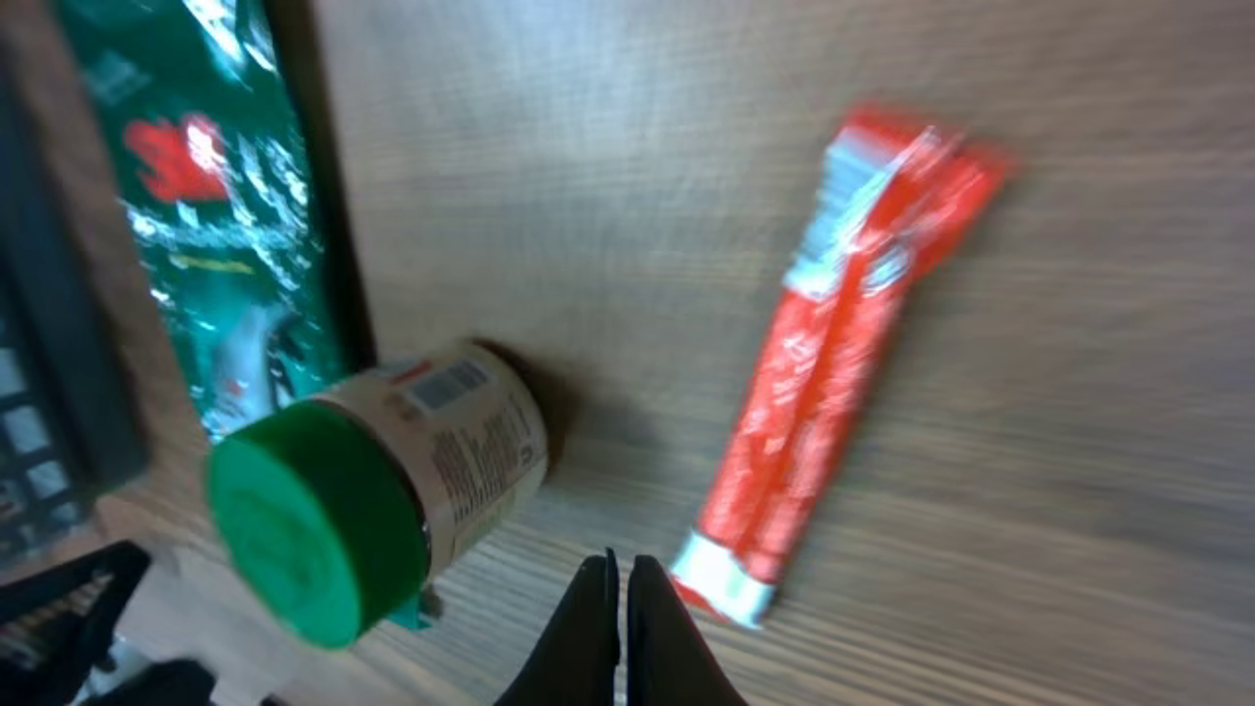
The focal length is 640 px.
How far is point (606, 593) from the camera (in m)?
0.079
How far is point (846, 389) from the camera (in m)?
0.146
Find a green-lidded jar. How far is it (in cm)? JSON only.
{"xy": [367, 481], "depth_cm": 15.8}
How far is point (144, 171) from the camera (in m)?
0.266
